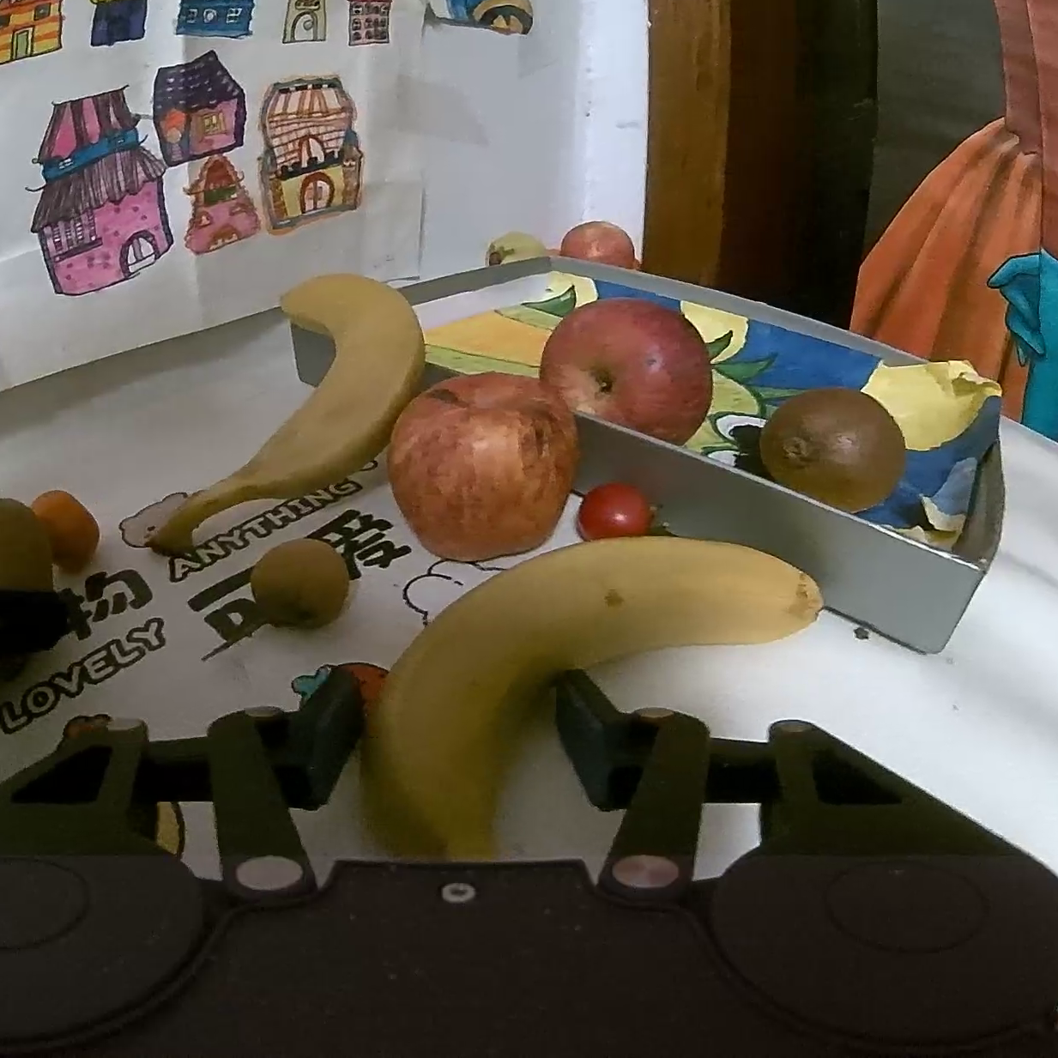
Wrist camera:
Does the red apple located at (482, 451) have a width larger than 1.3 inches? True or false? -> true
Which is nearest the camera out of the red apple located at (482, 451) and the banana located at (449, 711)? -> banana
